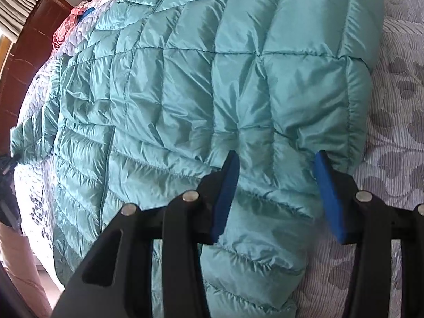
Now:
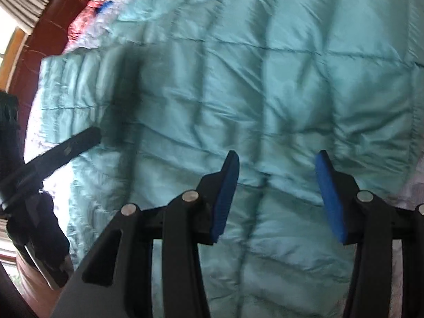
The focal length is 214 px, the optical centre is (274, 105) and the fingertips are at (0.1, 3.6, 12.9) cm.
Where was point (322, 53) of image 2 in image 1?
[260, 53]
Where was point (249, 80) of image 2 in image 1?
[200, 83]
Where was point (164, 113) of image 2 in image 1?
[131, 116]
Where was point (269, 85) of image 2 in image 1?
[216, 87]
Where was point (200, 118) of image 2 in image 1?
[160, 119]
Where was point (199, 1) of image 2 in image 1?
[164, 9]
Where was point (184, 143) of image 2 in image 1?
[147, 143]
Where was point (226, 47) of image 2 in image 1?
[180, 53]
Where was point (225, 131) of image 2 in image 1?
[179, 130]
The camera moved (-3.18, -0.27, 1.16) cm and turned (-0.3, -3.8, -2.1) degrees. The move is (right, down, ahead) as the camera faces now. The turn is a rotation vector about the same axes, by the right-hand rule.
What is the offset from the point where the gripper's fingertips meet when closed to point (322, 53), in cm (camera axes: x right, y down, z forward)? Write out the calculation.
In image 1: (260, 53)
Lens distortion: small
Without the rotation = (260, 53) rotated by (0.3, 3.8, 2.1) degrees = (276, 52)
Shift in x = 276 − 322 = -46 px
Pixels from centre = 276 − 274 = 2 px
Depth = (focal length × move right − pixels from centre × move ahead) ÷ shift = (214 × (-3.18) − 2 × 1.16) ÷ (-46) = (-680.52 − 2.32) ÷ (-46) = -682.84 ÷ (-46) = 14.8 cm
Right of the camera ≈ 3.5 cm
Down from the camera ≈ -3.8 cm
From the fingertips = (right, down, depth) − fingertips = (3.5, -3.8, 14.8) − (0.1, 3.6, 12.9) = (3.4, -7.4, 1.9) cm
Would closing now pinch that exact spot? no
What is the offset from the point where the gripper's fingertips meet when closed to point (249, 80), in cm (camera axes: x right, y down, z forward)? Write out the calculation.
In image 1: (200, 83)
Lens distortion: too large to triangulate
Estimated depth ≈ 16.4 cm
Right of the camera = (x − centre x) × depth ÷ focal length = (249 − 274) × 16.4 ÷ 214 = -1.9 cm
Down from the camera = (y − centre y) × depth ÷ focal length = (80 − 105) × 16.4 ÷ 214 = -1.9 cm
From the fingertips = (right, down, depth) − fingertips = (-1.9, -1.9, 16.4) − (0.1, 3.6, 12.9) = (-2.0, -5.5, 3.5) cm
Would closing now pinch that exact spot? no
